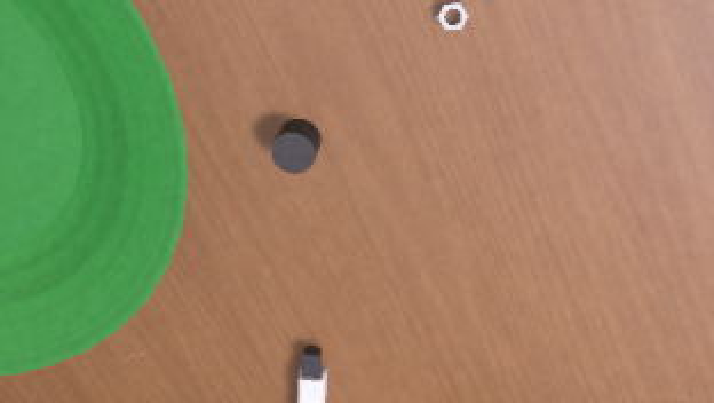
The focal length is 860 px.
Estimate how far the nut at (451, 5) lies from the plug at (312, 397) in the physical scene.
A. 12.1 cm B. 18.6 cm
-> B. 18.6 cm
Does the spot at pixel (621, 113) sit beyond the 13 cm mark from the camera?
A. Yes B. No
-> A. Yes
If I'm looking through this camera, how far away is the plug at (312, 397)?
A. 8.9 cm B. 23.8 cm C. 39.0 cm D. 14.5 cm
-> C. 39.0 cm
Could you estimate how far the cap at (296, 145) is from the camera?
A. 33.1 cm B. 17.2 cm
-> A. 33.1 cm
Report the depth value at the spot at pixel (3, 314).
A. 10.3 cm B. 38.7 cm C. 19.9 cm
-> B. 38.7 cm
what is distance of the spot at pixel (426, 262) to the camera
A. 19.9 cm B. 36.6 cm
-> B. 36.6 cm
Give me the depth of the nut at (451, 5).
A. 21.5 cm B. 30.9 cm
-> B. 30.9 cm
